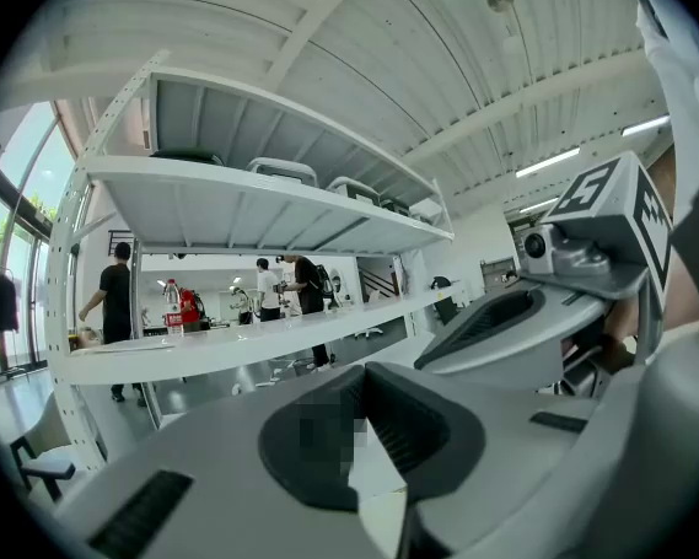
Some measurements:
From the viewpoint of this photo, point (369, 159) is 3.1 ft away.
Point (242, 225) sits 2.3 ft from the camera.
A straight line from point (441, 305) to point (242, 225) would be 5.6 ft long.
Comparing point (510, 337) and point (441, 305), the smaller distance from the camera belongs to point (510, 337).
